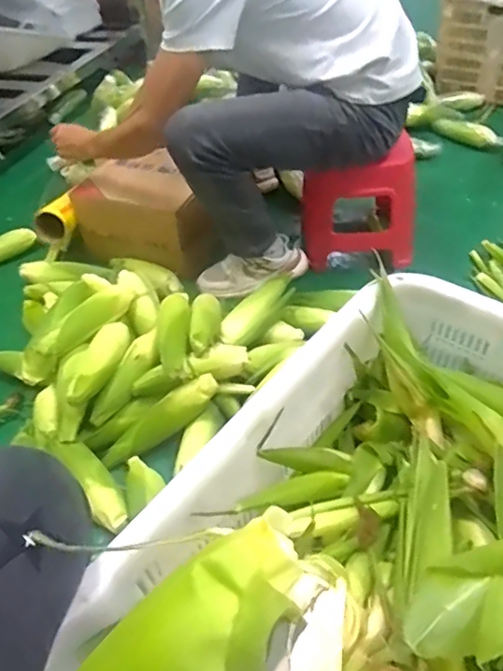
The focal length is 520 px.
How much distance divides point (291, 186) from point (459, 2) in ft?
3.11

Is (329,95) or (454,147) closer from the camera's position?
(329,95)

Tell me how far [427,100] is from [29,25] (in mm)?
1595

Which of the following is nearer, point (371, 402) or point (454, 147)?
point (371, 402)

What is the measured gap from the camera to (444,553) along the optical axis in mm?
497

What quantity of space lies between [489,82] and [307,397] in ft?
5.73

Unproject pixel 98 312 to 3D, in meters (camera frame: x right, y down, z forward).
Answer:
(-0.308, -0.046, 1.047)

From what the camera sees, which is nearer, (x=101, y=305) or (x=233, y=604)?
(x=233, y=604)

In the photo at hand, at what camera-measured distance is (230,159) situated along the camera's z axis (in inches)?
38.37

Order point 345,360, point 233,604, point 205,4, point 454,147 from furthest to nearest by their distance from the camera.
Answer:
1. point 454,147
2. point 205,4
3. point 345,360
4. point 233,604

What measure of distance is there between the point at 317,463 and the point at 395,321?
22.4cm

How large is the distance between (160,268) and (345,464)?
0.74m

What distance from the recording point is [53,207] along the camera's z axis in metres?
1.31

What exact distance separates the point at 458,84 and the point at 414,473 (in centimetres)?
194.9

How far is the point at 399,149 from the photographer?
1.19 m

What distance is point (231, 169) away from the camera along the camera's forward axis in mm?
996

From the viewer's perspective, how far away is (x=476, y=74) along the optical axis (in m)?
1.89

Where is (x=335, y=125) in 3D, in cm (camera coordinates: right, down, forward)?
(15.9, -40.0, 98.9)

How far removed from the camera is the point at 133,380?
99.0 cm

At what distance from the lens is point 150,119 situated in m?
1.01

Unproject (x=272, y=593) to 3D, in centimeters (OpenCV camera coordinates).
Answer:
(0.9, 11.3, 22.7)

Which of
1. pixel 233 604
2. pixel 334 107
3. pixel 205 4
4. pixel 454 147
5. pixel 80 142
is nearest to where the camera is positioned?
pixel 233 604

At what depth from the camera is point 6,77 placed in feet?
6.91
